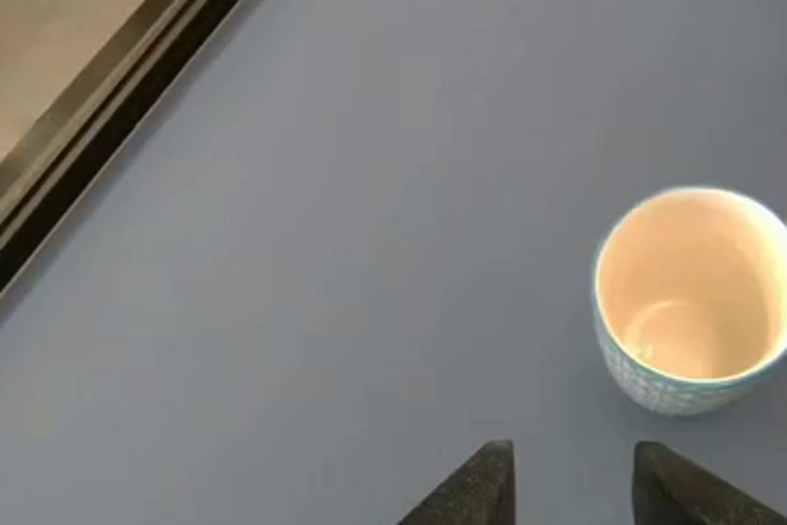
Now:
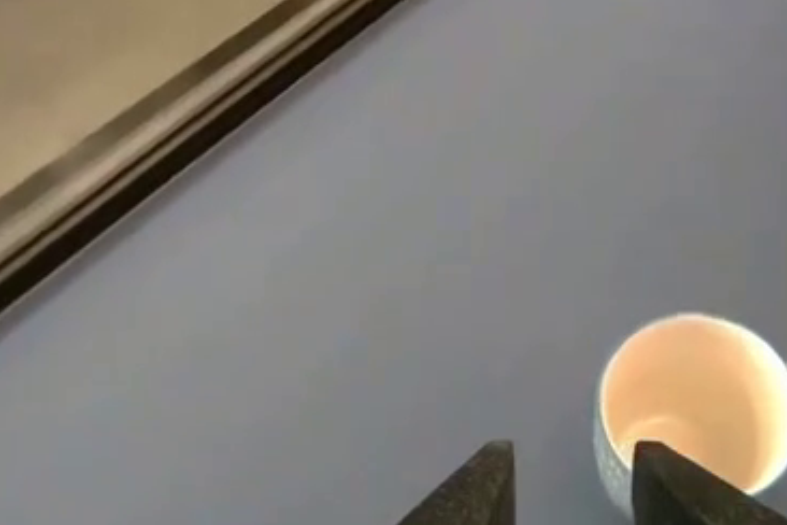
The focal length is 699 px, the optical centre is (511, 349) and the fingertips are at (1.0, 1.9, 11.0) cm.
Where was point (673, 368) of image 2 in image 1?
[669, 249]
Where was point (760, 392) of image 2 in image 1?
[762, 260]
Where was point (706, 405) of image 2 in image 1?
[708, 283]
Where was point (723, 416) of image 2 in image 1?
[727, 291]
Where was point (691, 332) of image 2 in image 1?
[683, 208]
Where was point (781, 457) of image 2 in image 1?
out of view
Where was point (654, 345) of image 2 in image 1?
[647, 228]
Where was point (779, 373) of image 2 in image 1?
[780, 236]
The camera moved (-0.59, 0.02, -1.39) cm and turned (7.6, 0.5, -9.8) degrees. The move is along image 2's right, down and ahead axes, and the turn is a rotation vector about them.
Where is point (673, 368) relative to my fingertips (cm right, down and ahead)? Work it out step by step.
Same point in image 1: (669, 249)
Lens distortion: small
With the camera's turn undone = (669, 249) rotated by (-7.6, -0.5, 9.8) degrees = (668, 370)
Parallax in x = 668 − 673 = -5 px, too small to triangulate
Depth by eye ≈ 32.9 cm
Right of the camera = (x − centre x) × depth / focal length = (673 − 511) × 32.9 / 699 = 7.6 cm
Down from the camera = (y − centre y) × depth / focal length = (368 − 349) × 32.9 / 699 = 0.9 cm
Offset = (right, down, depth) − fingertips = (7.6, 0.9, 32.9) − (1.0, 1.9, 11.0) = (6.6, -1.0, 21.9) cm
If I closed now, would that point be between the fingertips? no
